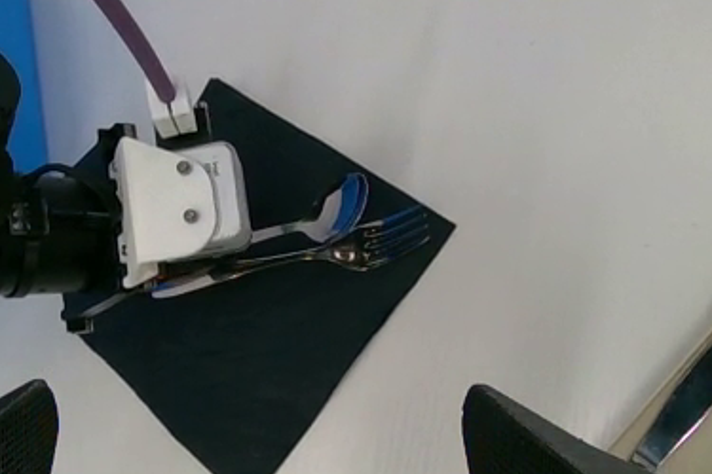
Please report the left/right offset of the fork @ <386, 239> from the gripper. Laterally, the fork @ <386, 239> lies away from the gripper tips by 6.7 cm right.
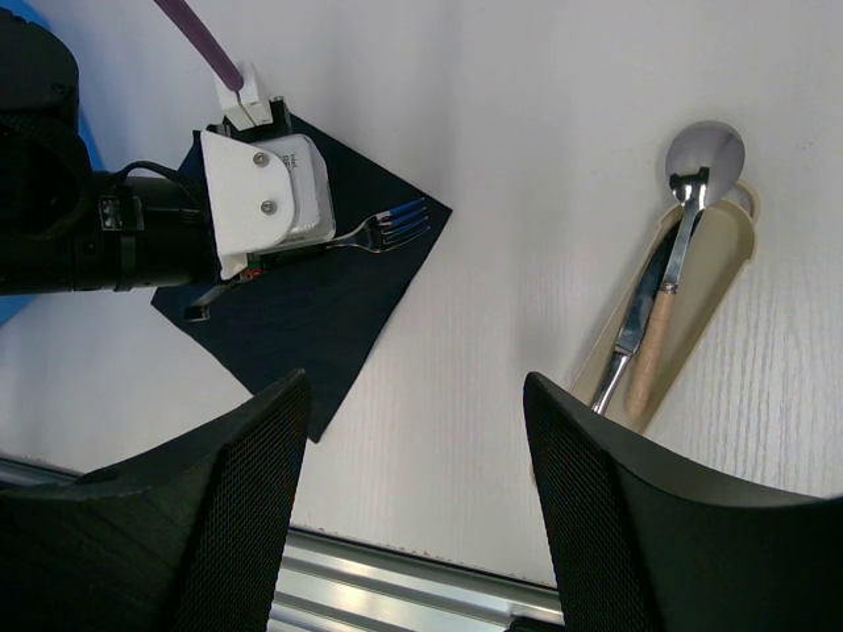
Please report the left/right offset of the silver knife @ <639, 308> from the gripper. Laterally, the silver knife @ <639, 308> lies away from the gripper tips by 12.5 cm right.
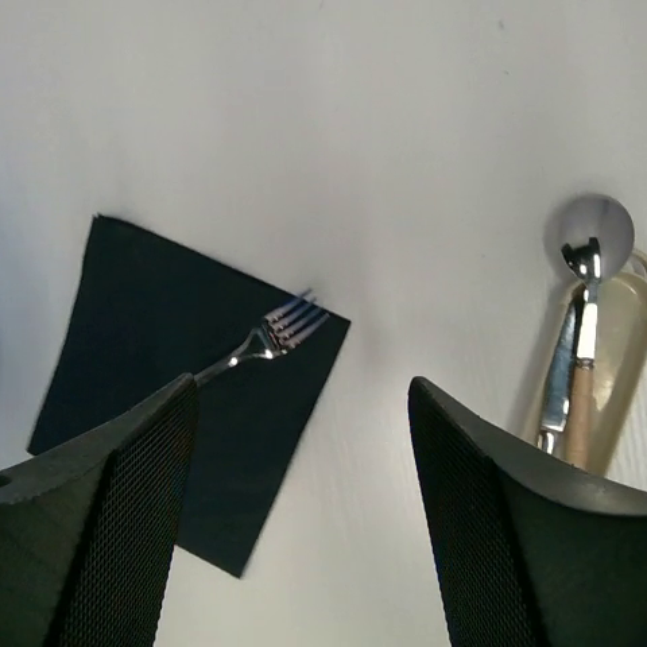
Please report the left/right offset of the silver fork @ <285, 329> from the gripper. Laterally, the silver fork @ <285, 329> lies away from the gripper tips by 1.4 cm left.
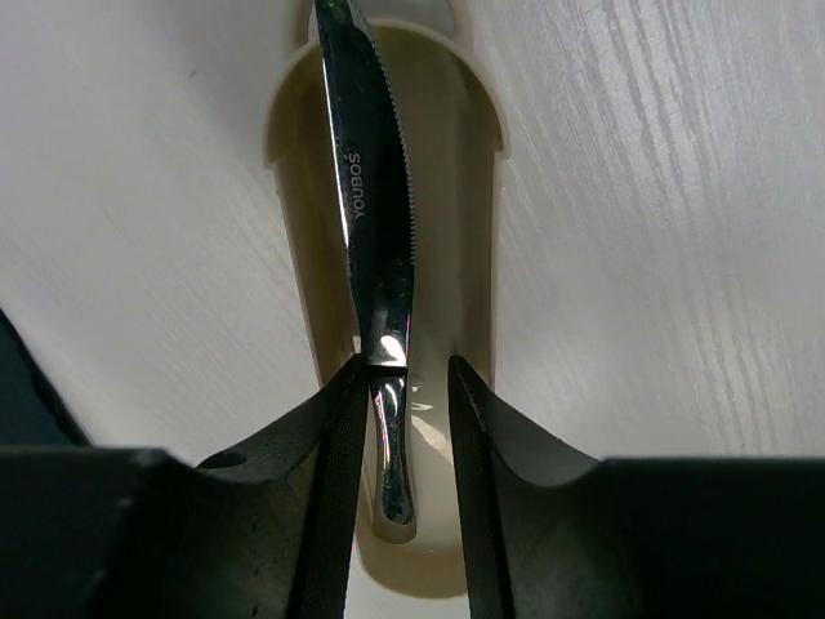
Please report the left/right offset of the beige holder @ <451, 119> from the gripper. Laterally, the beige holder @ <451, 119> lies away from the gripper tips by 1.1 cm right.
